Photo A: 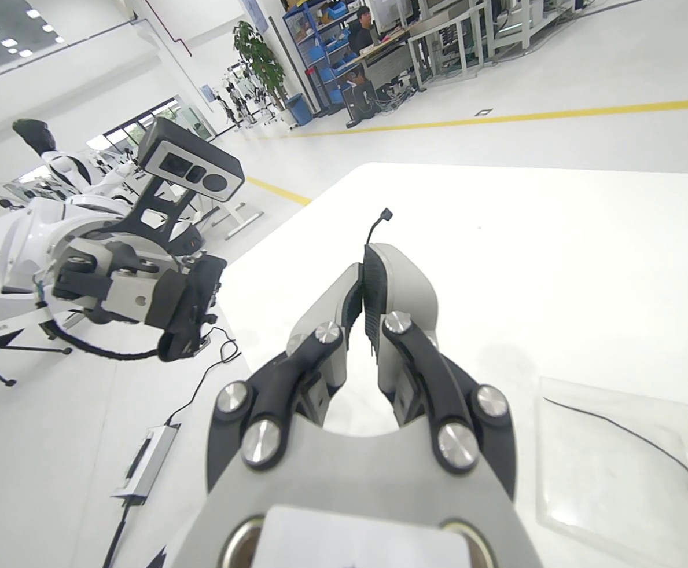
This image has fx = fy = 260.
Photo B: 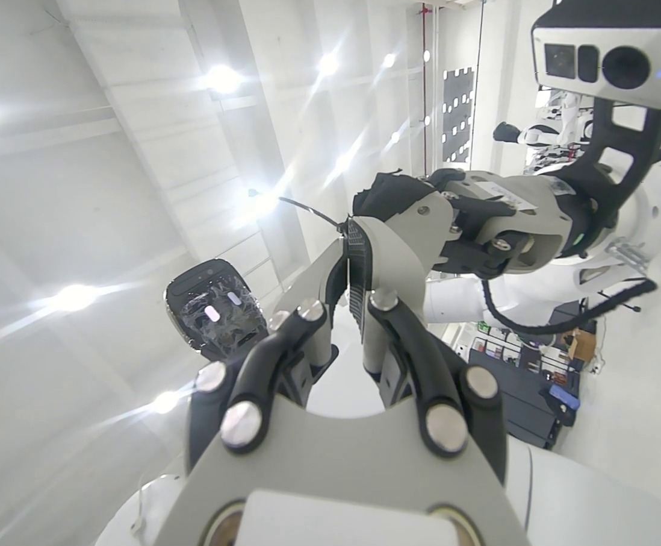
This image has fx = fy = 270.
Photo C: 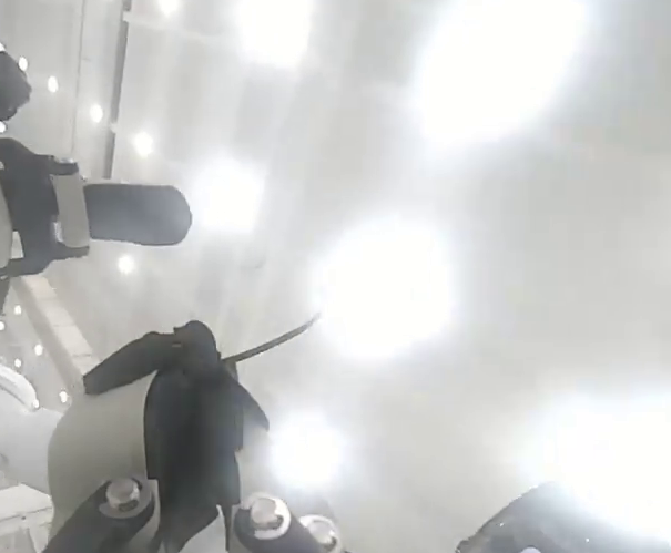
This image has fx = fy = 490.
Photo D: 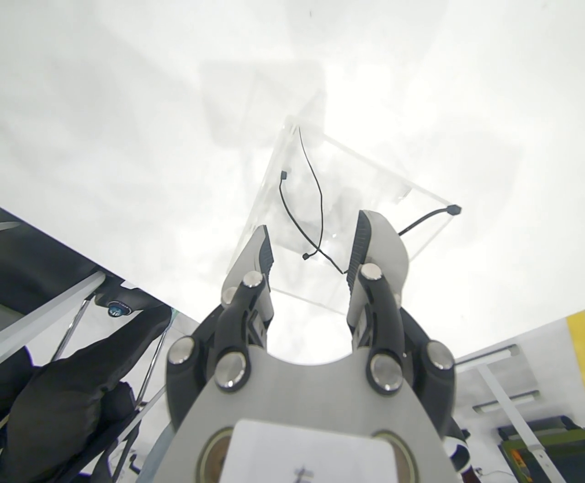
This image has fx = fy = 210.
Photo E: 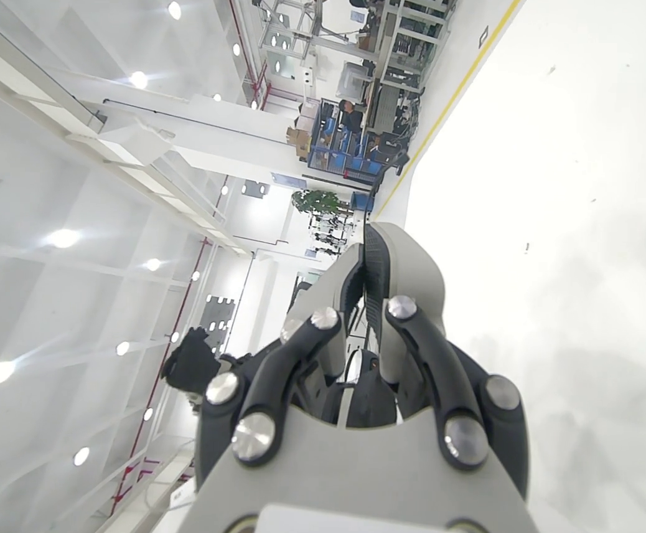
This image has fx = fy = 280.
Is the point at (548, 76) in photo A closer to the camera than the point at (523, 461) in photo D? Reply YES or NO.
NO
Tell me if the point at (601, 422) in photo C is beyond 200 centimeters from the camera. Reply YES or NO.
YES
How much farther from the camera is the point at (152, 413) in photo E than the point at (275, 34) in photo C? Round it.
208 centimeters
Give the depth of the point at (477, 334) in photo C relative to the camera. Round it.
397 centimeters
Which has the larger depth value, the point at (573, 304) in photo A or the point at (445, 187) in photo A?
The point at (445, 187) in photo A
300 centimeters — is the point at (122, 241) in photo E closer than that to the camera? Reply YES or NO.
NO
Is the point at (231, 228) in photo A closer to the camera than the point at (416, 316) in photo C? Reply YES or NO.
YES
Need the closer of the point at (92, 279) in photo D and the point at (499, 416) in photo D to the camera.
The point at (92, 279) in photo D
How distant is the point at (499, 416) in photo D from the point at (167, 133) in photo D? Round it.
292 centimeters
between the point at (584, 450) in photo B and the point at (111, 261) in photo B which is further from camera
The point at (111, 261) in photo B
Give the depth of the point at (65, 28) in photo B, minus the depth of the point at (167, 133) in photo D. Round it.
286 centimeters
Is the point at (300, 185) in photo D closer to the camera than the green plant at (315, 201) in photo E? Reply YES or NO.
YES
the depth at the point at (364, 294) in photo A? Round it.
12 centimeters
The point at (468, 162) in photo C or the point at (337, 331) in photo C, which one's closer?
The point at (468, 162) in photo C
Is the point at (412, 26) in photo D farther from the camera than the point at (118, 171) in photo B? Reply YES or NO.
NO
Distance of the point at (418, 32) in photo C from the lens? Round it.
411 centimeters
